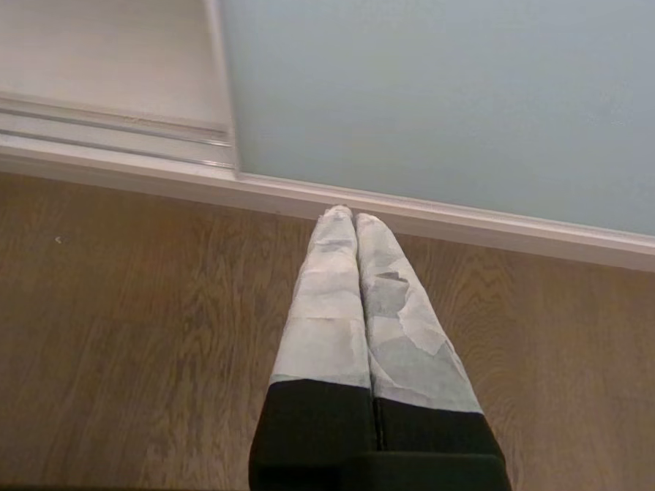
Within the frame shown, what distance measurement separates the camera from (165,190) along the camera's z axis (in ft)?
2.441

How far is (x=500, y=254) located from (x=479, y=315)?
0.371ft

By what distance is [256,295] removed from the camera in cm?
70.3

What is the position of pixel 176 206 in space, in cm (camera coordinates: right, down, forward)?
(-24.1, -6.3, 74.9)

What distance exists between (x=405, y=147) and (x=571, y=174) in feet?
0.702

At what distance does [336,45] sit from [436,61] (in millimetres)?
101

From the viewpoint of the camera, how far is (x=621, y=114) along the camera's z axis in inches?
20.05

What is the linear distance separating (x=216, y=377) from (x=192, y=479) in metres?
0.130

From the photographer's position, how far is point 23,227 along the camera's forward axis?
0.708m

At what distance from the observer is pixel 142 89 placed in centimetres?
74.8

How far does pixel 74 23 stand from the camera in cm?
78.9

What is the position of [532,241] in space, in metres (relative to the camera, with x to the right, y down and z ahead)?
(0.321, -0.006, 0.748)

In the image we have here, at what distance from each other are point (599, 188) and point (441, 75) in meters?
0.289

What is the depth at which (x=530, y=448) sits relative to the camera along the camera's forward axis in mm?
656

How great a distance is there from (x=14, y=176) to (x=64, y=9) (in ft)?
1.017

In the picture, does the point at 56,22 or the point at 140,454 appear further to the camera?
the point at 56,22

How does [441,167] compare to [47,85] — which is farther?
[47,85]

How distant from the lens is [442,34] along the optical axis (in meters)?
0.445

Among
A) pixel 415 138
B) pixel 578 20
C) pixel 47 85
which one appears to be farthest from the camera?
pixel 47 85

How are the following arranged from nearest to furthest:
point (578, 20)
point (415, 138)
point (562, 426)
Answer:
point (578, 20) < point (415, 138) < point (562, 426)

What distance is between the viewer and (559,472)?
0.648m

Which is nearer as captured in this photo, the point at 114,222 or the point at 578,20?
the point at 578,20

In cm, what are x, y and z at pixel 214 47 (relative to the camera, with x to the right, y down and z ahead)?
(-11.9, -21.0, 49.7)
